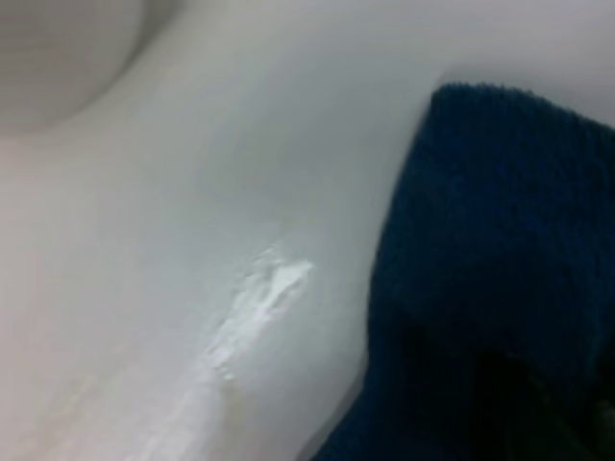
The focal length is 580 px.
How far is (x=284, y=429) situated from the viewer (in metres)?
0.128

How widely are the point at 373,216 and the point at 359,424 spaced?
1.76 inches

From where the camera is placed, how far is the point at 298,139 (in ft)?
0.406

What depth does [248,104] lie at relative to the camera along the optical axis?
12.3 centimetres

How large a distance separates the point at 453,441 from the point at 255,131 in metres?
0.077

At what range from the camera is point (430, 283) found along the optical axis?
0.410ft

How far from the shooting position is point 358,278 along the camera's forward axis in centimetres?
12.7

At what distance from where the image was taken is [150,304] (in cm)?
12.3

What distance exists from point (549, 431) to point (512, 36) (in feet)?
0.267

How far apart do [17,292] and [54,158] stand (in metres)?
0.029

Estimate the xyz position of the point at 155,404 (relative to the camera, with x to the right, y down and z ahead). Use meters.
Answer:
(-0.031, 0.036, 0.124)

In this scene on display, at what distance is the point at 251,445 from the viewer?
0.127m

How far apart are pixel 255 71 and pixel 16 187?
0.055 meters

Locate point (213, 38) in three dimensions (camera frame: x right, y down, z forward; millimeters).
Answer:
(-19, -41, 124)

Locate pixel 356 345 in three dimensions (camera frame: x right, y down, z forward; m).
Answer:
(0.012, 0.024, 0.127)

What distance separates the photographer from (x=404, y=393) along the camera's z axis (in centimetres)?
12.4

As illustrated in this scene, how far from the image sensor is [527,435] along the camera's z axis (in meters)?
0.091

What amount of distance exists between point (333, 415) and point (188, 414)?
0.102 feet
